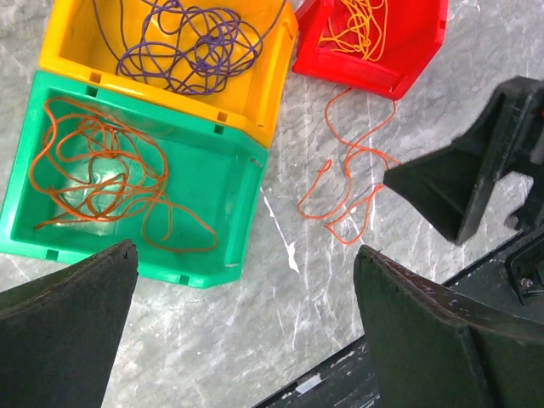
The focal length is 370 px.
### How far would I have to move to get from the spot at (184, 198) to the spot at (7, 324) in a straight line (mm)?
270 millimetres

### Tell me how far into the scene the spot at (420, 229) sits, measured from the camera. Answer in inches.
16.9 inches

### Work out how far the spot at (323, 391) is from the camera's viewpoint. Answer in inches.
15.6 inches

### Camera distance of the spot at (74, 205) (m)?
0.304 metres

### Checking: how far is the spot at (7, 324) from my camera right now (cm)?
7.0 centimetres

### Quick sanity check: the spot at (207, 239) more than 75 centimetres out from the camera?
no

